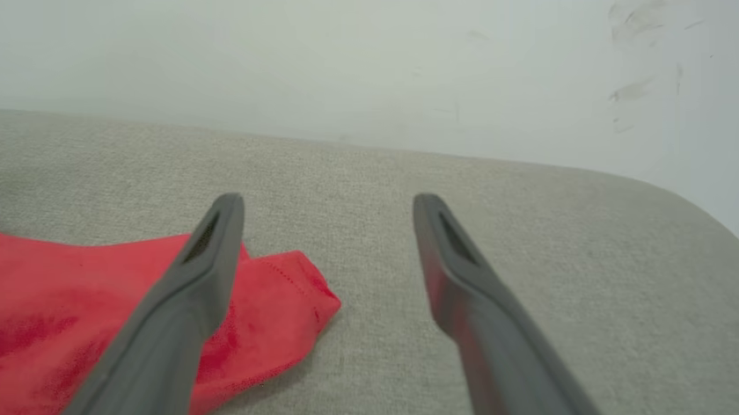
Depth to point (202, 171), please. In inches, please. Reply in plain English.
Seen from the camera, point (202, 171) lies at a depth of 12.2 in.
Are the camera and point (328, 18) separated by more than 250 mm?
yes
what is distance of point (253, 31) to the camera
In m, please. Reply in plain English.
Measured from the camera, point (253, 31) is 0.506 m away.
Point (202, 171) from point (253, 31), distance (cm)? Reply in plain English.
Point (253, 31) lies at a distance from point (202, 171) of about 27.4 cm.
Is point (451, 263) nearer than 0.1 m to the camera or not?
yes
